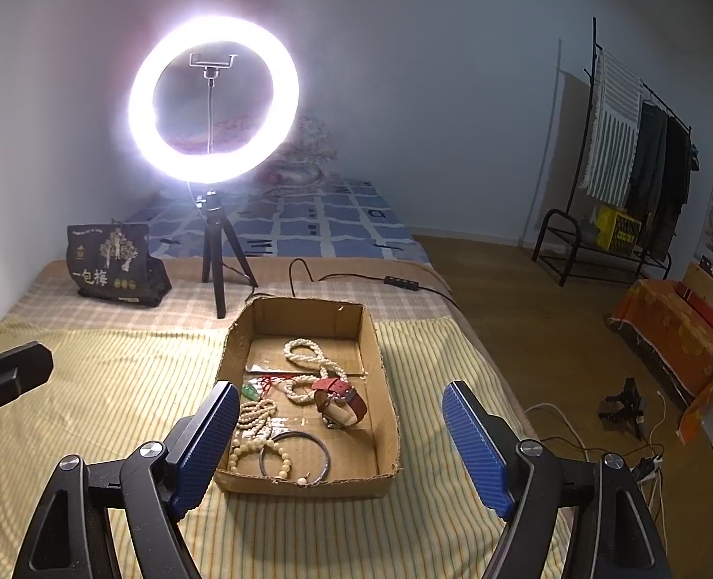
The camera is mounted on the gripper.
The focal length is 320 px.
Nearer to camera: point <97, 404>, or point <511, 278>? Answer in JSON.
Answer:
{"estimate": "point <97, 404>"}
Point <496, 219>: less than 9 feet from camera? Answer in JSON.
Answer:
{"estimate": true}
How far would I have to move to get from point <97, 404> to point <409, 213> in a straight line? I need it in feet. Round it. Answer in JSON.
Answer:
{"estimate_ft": 6}
